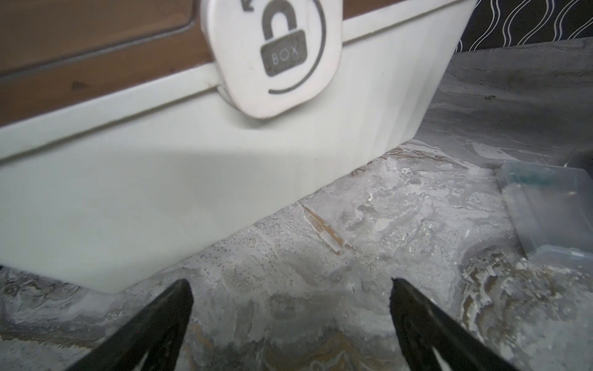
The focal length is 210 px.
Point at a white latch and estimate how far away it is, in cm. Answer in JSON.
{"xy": [275, 41], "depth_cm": 7.4}
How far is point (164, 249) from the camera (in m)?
0.145
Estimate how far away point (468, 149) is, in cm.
21.2
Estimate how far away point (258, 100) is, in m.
0.084
